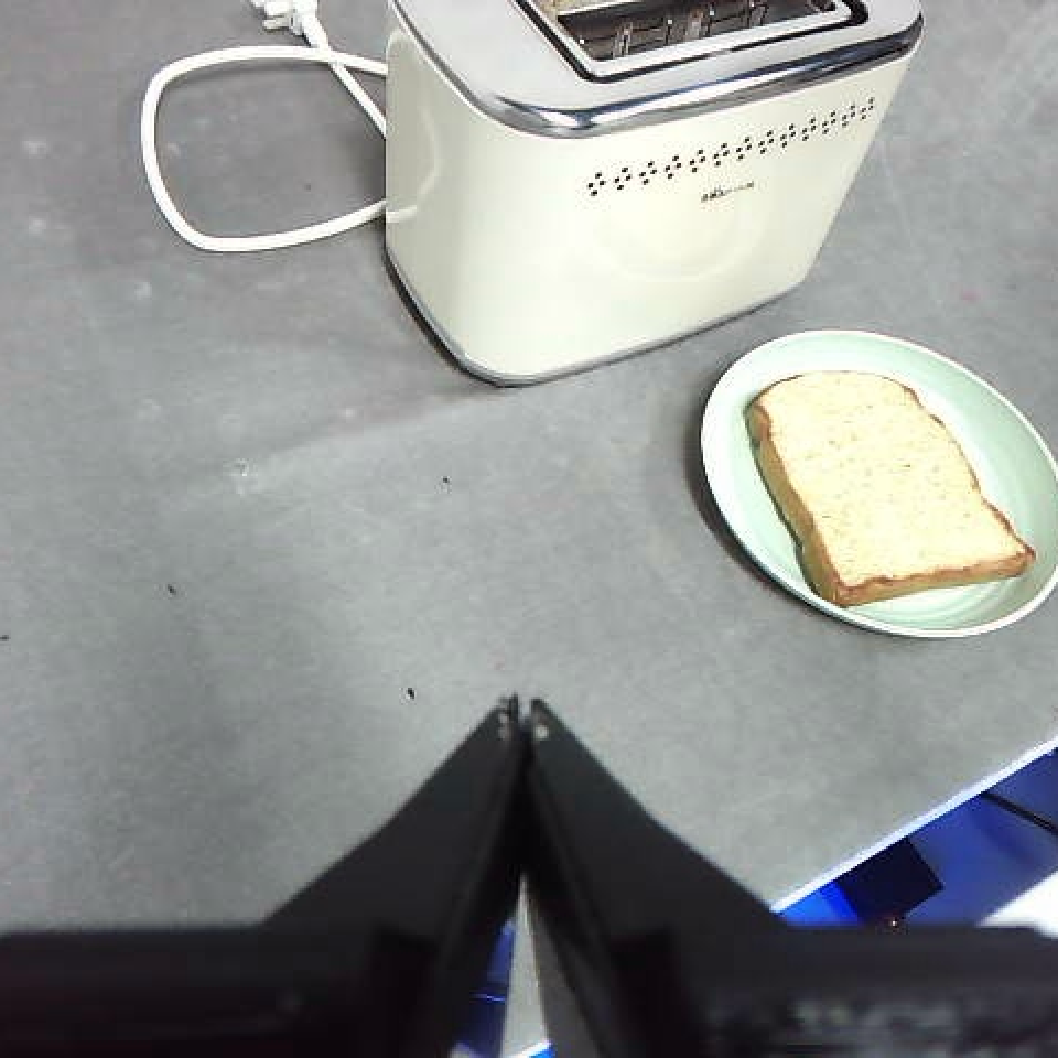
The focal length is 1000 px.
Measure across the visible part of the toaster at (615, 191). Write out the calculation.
True size ≈ 25.0 cm
Edge pixels: (386, 191), (847, 191)
Size in the image = 847 - 386 = 461 px
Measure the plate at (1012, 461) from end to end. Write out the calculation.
True size ≈ 20.1 cm
Edge pixels: (715, 390), (1056, 580)
Size in the image = √((1056 - 715)² + (580 - 390)²) = 390 px
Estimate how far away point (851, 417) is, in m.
0.552
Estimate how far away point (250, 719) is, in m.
0.446
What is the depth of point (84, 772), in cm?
42.6
